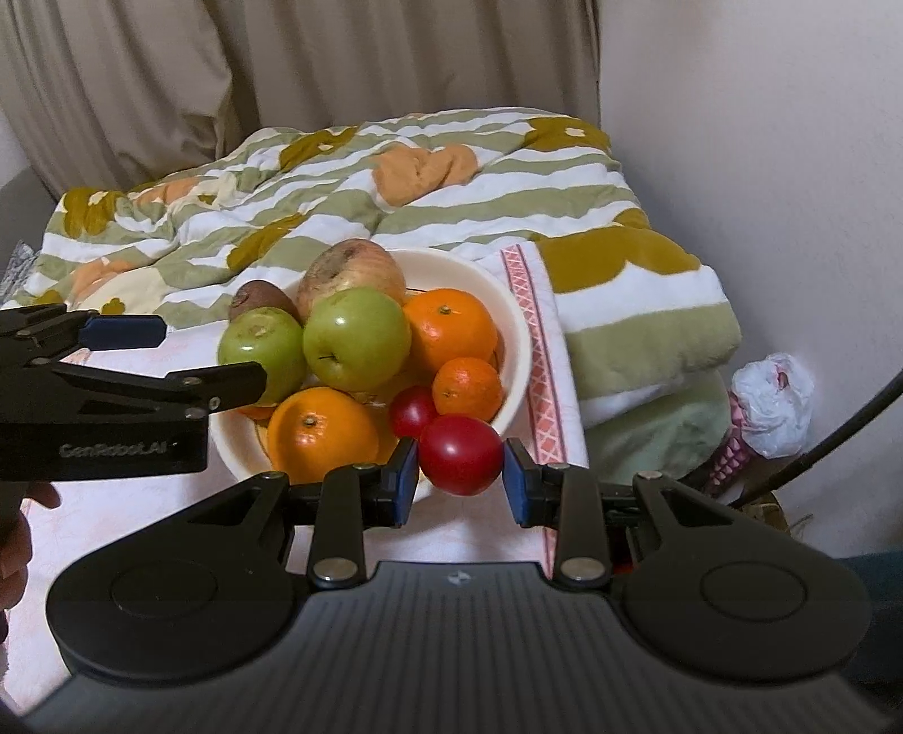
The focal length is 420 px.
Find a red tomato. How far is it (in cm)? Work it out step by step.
Position in the image: (413, 411)
Edge pixels: (389, 420), (435, 406)
Span in the image = sqrt((435 - 389)^2 + (420 - 406)^2) = 48 px
Actual span ≈ 2.6 cm
Distance = focal length * actual span / span in the image = 420 * 2.6 / 48 = 22.8 cm
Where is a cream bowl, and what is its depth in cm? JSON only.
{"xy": [517, 322], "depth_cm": 24.0}
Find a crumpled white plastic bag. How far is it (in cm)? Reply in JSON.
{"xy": [773, 404], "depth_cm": 47.6}
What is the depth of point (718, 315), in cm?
38.8
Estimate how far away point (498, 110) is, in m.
1.07
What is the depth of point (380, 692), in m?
0.03
